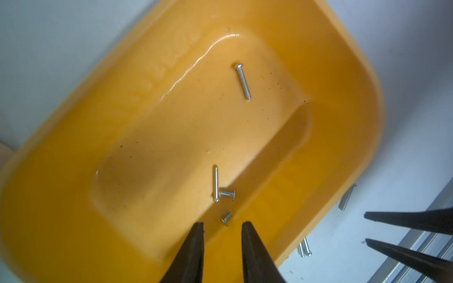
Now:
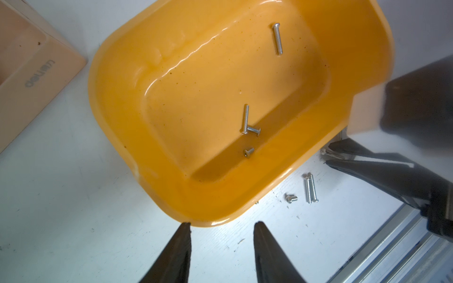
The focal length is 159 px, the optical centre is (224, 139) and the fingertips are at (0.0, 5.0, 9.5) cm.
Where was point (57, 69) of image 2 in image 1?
out of view
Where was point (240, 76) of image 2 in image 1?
[204, 134]
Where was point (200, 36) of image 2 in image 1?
[148, 97]
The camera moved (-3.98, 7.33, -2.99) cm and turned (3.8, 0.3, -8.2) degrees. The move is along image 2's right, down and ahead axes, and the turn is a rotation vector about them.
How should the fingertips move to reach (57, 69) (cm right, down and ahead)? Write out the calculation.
Same point in image 1: out of view, so can't triangulate
Depth ≈ 15.2 cm
Right of the camera ≈ -16.0 cm
Down from the camera ≈ -6.3 cm
Offset = (right, down, depth) - fingertips = (-16.0, -6.3, 15.2) - (0.0, 5.0, 9.5) = (-16.0, -11.3, 5.7) cm
Between the fingers? no
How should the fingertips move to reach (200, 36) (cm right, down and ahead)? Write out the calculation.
Same point in image 1: (148, 97)
Lens distortion: small
With the camera's turn undone = (148, 97) rotated by (-3.8, -0.3, 8.2) degrees = (154, 98)
Shift in y = 98 - 36 = 62 px
Pixels from centre = 98 - 139 = -41 px
Depth = (focal length × move down - pixels from centre × move ahead) / shift = (159 × 7.33 - (-41) × (-2.99)) / 62 = (1165.47 - 122.59) / 62 = 1042.88 / 62 = 16.8 cm
Right of the camera ≈ -2.5 cm
Down from the camera ≈ -10.2 cm
Offset = (right, down, depth) - fingertips = (-2.5, -10.2, 16.8) - (0.0, 5.0, 9.5) = (-2.5, -15.2, 7.3) cm
Between the fingers? no
